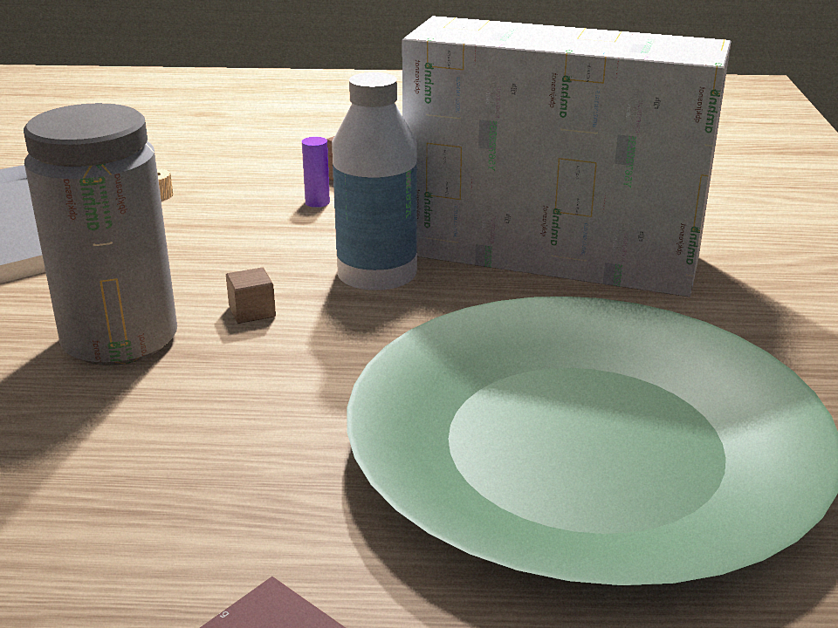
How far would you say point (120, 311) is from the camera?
1.937ft

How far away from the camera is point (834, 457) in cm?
50.0

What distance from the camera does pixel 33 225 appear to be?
77.6 centimetres

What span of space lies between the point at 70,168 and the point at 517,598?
318 mm

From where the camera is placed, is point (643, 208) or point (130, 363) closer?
point (130, 363)

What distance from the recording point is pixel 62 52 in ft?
11.210

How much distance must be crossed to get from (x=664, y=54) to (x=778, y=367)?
20.3cm

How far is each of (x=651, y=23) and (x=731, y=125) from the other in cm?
231.2

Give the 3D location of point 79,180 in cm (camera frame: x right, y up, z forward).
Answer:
(-17.9, 7.0, 54.9)

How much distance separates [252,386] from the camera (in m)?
0.593

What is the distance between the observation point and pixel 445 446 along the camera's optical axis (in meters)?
0.536

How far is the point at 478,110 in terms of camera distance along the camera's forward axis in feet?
2.199

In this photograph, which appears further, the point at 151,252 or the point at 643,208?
the point at 643,208

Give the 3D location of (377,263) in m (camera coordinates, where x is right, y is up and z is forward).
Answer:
(-0.027, 0.033, 0.684)

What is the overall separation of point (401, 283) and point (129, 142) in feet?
0.700

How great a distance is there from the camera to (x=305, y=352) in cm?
62.5

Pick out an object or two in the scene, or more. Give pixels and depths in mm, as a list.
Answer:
- bottle (374, 187): 658 mm
- box (563, 148): 664 mm
